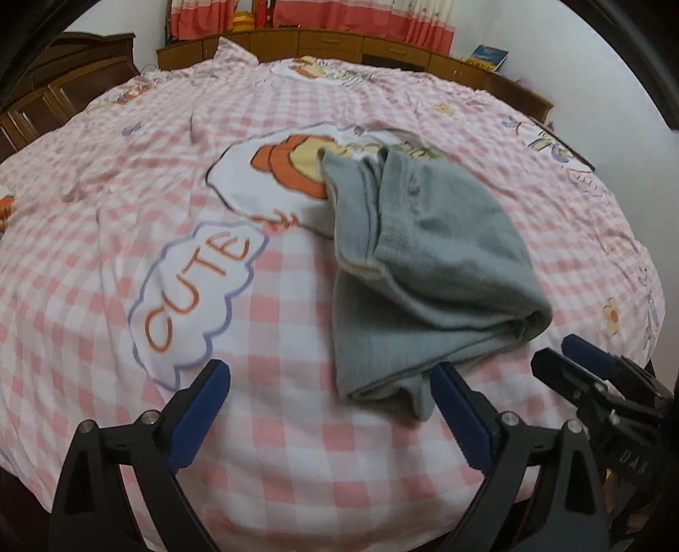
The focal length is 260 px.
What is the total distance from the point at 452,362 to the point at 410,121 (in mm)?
426

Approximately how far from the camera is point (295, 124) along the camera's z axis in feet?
1.139

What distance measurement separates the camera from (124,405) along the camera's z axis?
0.359ft

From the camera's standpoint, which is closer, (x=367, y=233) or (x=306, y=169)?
(x=367, y=233)

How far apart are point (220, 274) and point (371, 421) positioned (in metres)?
0.124

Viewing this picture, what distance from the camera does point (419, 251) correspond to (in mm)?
123

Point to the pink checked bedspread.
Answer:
(106,212)

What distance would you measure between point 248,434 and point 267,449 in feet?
0.041

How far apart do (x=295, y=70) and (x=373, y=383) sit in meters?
0.789

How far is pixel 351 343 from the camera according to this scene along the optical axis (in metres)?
0.126

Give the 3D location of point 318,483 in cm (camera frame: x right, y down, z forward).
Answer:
(-0.6, 9.9, 10.8)

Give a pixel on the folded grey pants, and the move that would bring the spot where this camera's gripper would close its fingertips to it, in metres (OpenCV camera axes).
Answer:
(425, 272), offset (0.047, -0.044, -0.009)

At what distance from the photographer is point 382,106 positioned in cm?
39.8

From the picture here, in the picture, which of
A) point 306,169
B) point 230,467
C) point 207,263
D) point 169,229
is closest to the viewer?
point 230,467

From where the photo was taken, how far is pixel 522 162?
1.233ft

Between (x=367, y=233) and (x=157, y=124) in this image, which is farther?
(x=157, y=124)

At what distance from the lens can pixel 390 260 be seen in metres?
0.120

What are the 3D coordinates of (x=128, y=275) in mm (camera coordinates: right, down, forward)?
(-140, -10, 142)

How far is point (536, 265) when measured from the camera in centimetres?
21.8
